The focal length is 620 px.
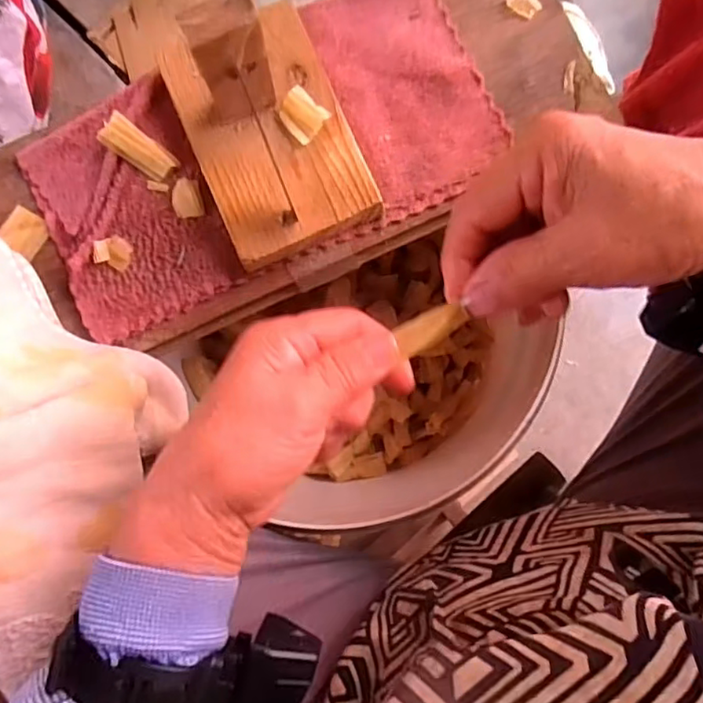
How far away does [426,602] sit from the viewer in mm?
328

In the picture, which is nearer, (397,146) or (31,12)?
(397,146)

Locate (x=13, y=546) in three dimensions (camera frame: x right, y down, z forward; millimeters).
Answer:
(-147, 85, 269)

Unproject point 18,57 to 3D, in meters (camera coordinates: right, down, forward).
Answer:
(-0.286, -0.253, 0.532)

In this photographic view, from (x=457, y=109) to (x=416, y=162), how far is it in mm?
41

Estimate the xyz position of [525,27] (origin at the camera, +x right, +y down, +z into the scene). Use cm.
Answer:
(10.8, -20.2, 38.4)

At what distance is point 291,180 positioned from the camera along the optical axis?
362 mm

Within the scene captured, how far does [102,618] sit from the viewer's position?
0.236m

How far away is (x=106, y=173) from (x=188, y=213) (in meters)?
0.057

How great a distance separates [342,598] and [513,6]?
380 millimetres

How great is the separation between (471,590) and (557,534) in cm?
5.9

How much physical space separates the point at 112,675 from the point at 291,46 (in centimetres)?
33.6

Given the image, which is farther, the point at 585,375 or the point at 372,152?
the point at 585,375

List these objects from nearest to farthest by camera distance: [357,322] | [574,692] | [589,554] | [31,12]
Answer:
[574,692] → [357,322] → [589,554] → [31,12]

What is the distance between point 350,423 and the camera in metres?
0.276

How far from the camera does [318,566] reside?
38.3 cm

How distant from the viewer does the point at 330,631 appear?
14.12 inches

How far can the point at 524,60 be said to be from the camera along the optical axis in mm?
384

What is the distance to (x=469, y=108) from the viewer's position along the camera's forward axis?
37.4cm

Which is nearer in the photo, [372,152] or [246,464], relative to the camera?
[246,464]

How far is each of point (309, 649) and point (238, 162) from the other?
0.264 m

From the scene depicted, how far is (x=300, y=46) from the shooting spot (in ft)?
1.209

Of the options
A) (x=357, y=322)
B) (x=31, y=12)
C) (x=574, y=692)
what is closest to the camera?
(x=574, y=692)
